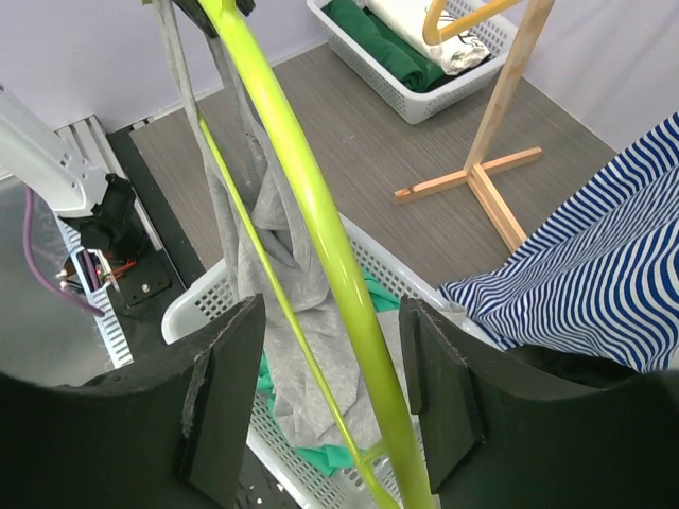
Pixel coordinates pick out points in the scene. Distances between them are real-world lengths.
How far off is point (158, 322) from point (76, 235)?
8.65 inches

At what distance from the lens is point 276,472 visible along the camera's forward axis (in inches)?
16.35

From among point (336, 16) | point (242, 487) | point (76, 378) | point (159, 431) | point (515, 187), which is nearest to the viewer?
point (159, 431)

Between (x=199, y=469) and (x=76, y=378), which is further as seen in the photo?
(x=76, y=378)

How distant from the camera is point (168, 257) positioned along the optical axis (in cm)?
64.6

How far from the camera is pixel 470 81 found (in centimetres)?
67.0

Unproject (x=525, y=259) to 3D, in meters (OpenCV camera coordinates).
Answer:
(0.250, 0.007, 0.560)

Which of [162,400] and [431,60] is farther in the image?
[431,60]

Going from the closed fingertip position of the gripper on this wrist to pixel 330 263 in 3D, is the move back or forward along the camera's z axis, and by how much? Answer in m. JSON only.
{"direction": "back", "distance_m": 0.019}

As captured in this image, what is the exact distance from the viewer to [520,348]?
1.755 ft

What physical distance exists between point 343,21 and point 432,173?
0.337 m

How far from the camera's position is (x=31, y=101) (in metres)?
0.702

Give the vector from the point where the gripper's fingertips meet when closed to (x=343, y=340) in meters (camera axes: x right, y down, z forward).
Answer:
(0.005, 0.075, 0.298)

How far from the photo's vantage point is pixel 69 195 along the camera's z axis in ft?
1.565

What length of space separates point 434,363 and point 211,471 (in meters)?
0.057

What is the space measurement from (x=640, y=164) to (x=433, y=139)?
0.354 m

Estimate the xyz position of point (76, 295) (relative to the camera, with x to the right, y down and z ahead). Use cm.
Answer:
(-39.7, 6.2, 61.8)

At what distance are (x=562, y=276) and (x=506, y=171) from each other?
39.4 cm

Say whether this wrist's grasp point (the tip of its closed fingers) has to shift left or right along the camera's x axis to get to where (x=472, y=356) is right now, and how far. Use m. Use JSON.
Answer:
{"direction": "right", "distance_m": 0.031}

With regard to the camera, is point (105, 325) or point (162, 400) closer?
point (162, 400)

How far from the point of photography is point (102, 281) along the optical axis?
2.056ft

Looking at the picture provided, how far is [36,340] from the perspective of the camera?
58.7 cm

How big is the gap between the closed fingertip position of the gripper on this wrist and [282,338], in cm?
34.8

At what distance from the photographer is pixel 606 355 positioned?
0.325 m

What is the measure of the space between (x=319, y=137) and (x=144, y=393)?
0.729m

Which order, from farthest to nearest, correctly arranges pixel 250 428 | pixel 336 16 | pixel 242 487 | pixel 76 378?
pixel 336 16 > pixel 76 378 > pixel 242 487 > pixel 250 428

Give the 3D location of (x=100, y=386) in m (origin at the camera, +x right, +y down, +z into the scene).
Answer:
(-0.038, 0.021, 0.065)
